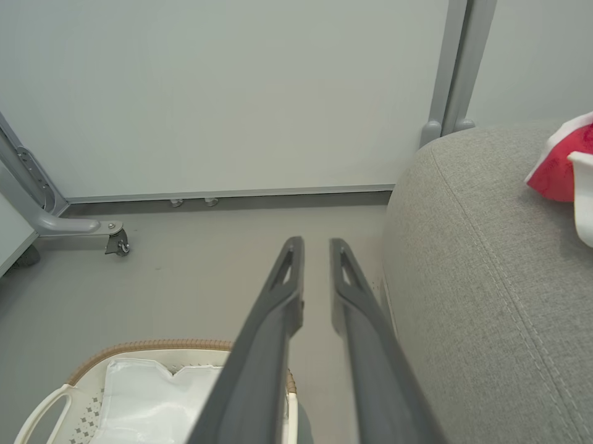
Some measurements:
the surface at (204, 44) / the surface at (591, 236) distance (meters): 0.597
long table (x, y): Not found.
